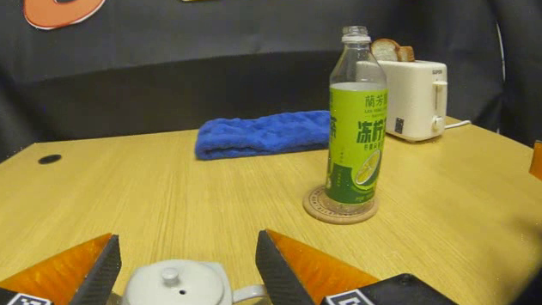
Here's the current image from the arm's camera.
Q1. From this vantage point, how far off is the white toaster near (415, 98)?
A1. around 0.440 m

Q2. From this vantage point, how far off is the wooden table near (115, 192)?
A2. around 0.323 m

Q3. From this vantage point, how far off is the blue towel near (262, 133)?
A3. around 0.481 m

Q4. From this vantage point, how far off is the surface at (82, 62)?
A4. around 0.485 m

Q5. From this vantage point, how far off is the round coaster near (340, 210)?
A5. around 0.286 m

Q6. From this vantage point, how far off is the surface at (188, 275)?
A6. around 0.120 m

